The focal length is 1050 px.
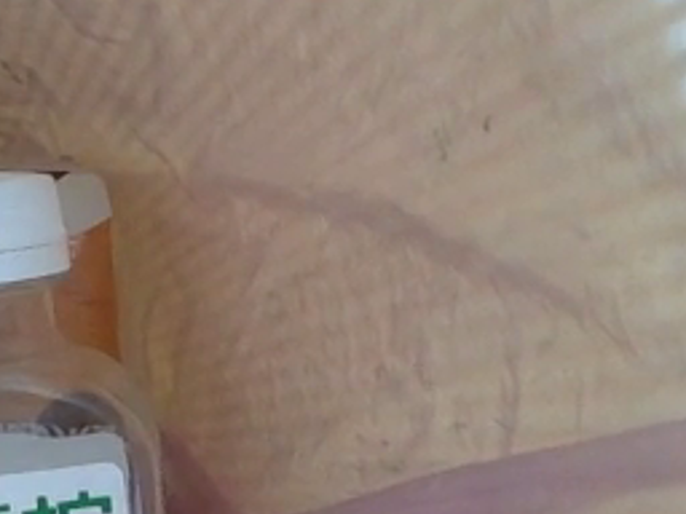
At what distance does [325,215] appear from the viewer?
0.181m

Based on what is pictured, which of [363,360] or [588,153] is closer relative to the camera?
[588,153]

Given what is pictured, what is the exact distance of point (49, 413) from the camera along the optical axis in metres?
0.178

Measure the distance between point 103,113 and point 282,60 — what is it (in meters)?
0.065

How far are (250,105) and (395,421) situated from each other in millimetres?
60

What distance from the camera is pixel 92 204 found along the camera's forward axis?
9.15 inches

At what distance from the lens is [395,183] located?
0.536 feet

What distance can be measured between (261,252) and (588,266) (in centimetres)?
7.8

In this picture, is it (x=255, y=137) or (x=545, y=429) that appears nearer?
(x=545, y=429)

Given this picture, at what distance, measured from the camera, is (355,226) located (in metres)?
0.175

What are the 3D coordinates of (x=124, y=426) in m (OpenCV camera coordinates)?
(-0.039, 0.030, 0.183)

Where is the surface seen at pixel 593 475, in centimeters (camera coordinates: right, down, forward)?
(3.4, 3.0, 14.7)

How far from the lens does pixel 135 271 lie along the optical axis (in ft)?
0.829

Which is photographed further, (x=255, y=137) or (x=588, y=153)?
(x=255, y=137)

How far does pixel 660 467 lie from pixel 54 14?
0.426 feet

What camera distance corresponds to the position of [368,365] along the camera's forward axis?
0.181m

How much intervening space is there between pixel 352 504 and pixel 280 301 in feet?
0.134

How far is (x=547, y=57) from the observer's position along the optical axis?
5.30 inches

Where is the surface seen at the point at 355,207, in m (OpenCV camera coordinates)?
(0.002, -0.008, 0.174)

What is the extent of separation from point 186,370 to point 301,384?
5.1 centimetres

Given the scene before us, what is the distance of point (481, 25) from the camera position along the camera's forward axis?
0.139 metres
